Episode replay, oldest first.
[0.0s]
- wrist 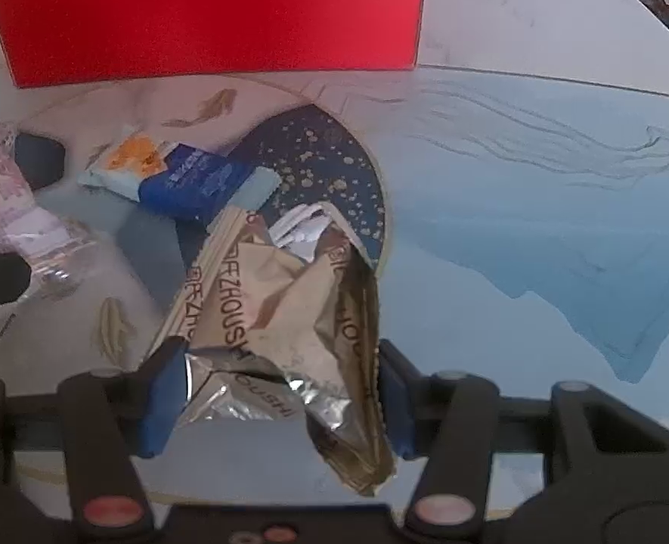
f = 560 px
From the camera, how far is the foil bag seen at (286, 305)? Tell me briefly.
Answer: The camera is 13.4 cm from the foil bag seen at (286, 305).
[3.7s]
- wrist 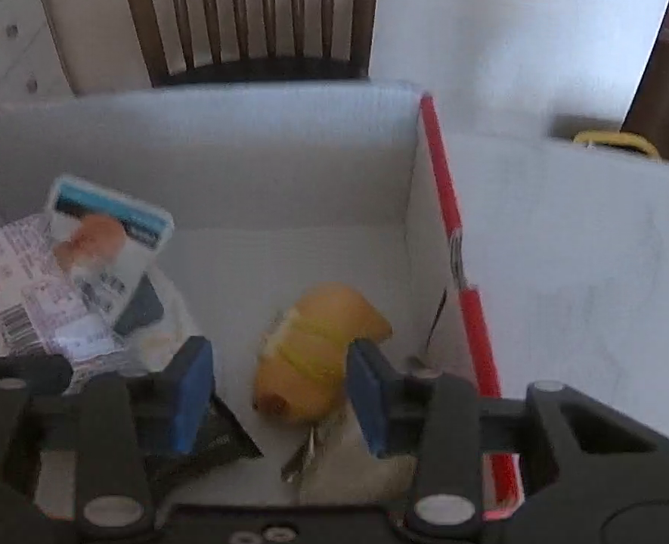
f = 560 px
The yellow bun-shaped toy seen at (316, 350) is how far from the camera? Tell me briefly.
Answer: Roughly 27.0 cm.
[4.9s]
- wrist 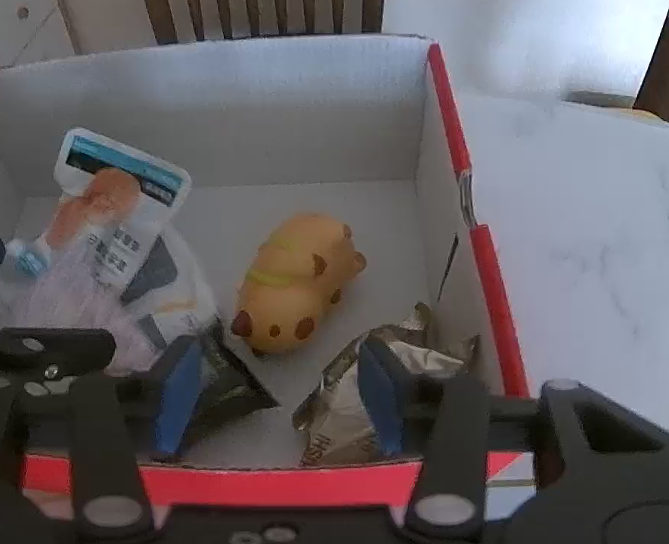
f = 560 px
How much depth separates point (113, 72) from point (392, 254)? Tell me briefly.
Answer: Around 5.4 cm, I think.
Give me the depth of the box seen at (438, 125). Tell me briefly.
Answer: About 26.6 cm from the camera.
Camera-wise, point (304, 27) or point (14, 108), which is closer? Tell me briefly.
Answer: It looks like point (14, 108) is nearer.
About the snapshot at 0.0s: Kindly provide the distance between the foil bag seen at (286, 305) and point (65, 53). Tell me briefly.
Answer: Roughly 29.1 cm.
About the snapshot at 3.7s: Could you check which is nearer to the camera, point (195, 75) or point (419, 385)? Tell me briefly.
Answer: I'd say point (419, 385).
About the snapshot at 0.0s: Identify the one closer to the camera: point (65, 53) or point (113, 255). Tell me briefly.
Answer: Looks like point (113, 255).
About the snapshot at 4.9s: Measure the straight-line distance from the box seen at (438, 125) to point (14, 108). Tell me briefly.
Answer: They're about 24.5 cm apart.
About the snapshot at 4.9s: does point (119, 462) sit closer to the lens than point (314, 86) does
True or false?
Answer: true
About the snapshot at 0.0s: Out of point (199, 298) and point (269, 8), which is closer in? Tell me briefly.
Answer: That's point (199, 298).
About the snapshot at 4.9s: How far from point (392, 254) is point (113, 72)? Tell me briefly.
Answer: It comes to 19.2 cm.
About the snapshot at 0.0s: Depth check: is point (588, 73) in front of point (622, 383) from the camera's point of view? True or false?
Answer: false
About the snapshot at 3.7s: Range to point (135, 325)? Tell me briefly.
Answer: 28.0 cm from the camera.
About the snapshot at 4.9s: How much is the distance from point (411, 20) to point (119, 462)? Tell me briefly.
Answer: It's about 112.5 cm.
